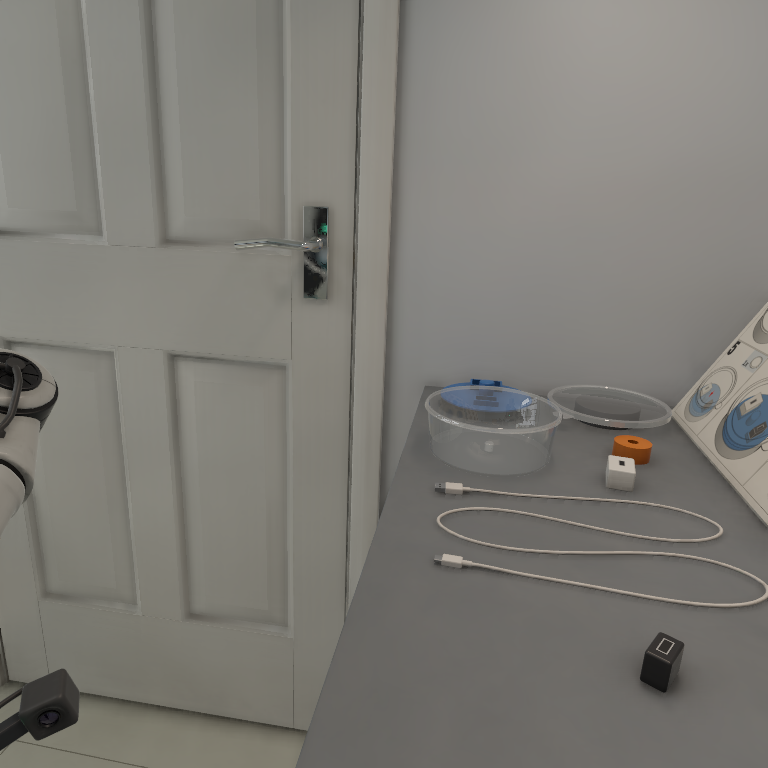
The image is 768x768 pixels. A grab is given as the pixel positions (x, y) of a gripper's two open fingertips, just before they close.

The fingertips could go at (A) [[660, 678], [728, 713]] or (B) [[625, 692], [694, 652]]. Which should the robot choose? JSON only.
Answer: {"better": "B", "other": "finger_hits_object"}

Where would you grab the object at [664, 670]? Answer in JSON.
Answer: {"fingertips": [[630, 654], [693, 686]]}

